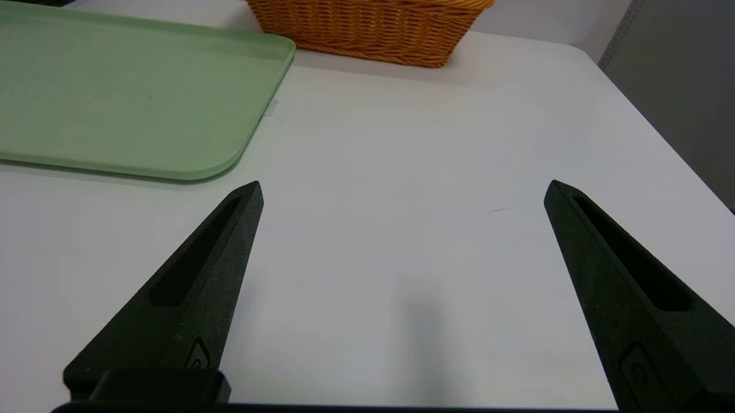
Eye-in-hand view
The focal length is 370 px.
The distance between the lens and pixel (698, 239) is 0.276 meters.
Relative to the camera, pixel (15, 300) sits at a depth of 0.188 meters.
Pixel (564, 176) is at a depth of 0.317 meters.
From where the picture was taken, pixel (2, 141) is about 0.271 meters away.
